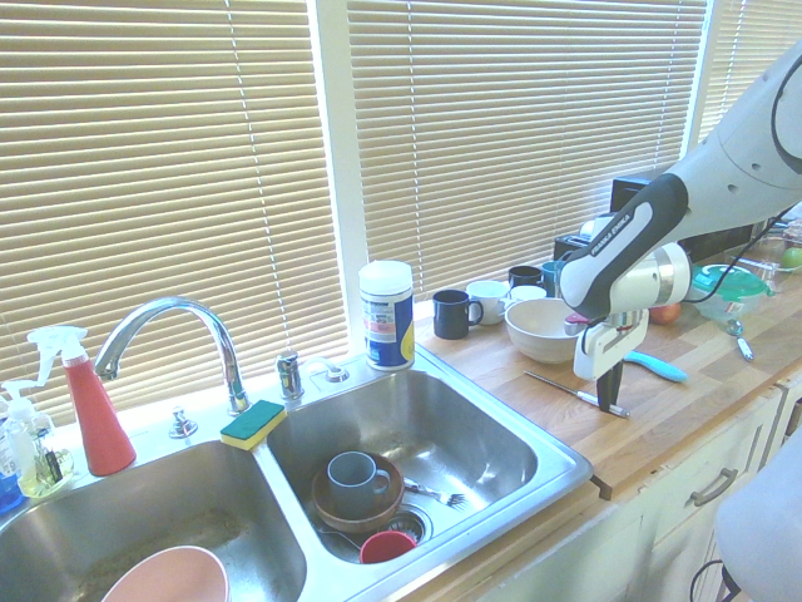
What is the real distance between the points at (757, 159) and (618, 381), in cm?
50.2
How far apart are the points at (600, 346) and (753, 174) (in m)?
0.369
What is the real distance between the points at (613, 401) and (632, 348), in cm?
10.2
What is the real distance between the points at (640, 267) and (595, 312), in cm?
8.4
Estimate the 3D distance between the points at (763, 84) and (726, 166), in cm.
7.6
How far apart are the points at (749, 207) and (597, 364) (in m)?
0.350
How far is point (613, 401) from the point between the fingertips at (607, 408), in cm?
1.7
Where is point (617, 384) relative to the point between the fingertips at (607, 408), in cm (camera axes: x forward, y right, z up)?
-1.9, 1.0, 4.6
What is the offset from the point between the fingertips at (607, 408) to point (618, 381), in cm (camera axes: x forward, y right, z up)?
-1.7, 1.3, 5.0
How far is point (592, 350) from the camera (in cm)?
76.9
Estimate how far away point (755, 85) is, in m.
0.445
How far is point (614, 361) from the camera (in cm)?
82.6
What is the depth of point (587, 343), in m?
0.775
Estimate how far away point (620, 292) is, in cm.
66.3
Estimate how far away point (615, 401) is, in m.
0.880
